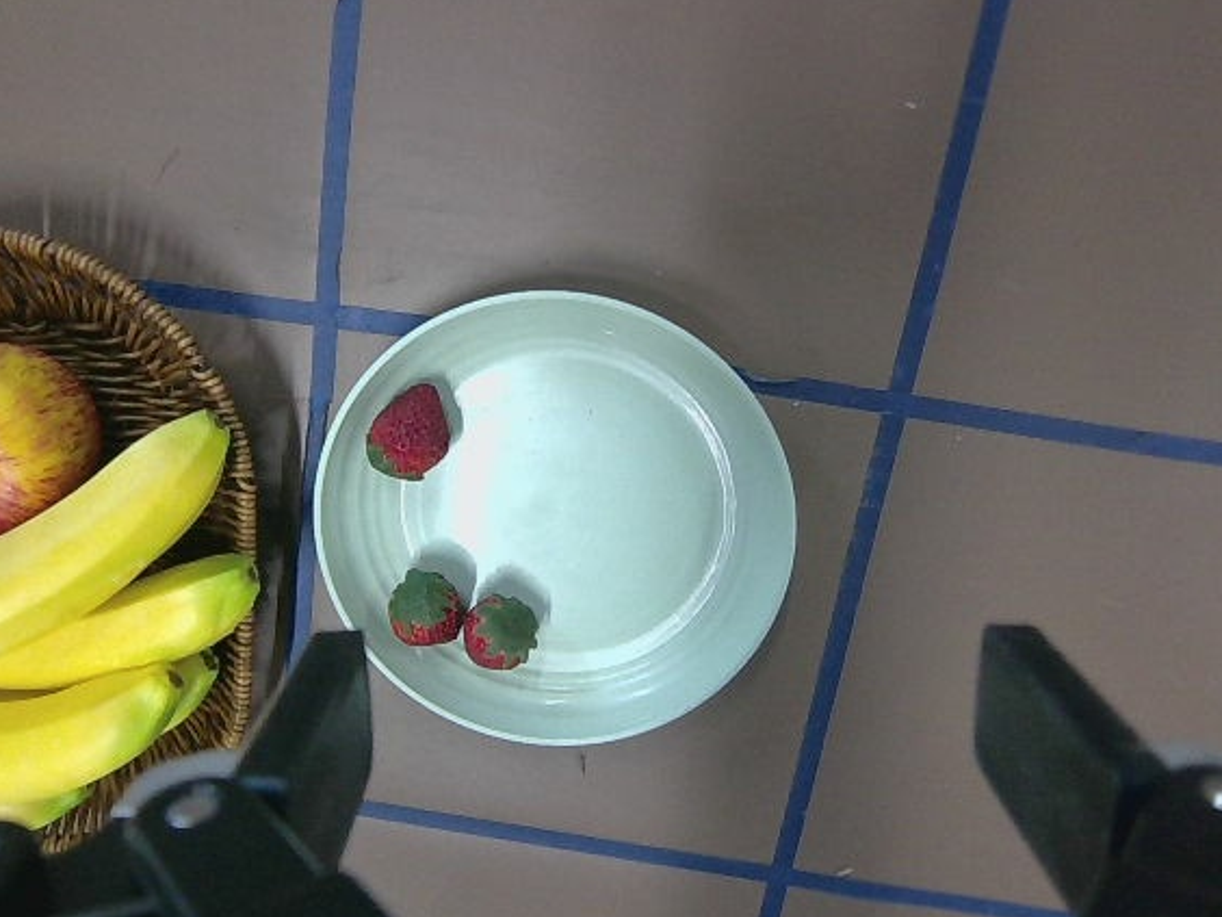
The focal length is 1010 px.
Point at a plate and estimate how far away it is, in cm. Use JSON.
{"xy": [612, 488], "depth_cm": 42.5}
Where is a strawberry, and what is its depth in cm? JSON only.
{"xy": [501, 625], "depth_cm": 42.1}
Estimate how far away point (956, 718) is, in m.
0.453
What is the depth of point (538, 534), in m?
0.432
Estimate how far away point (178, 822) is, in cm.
9.6
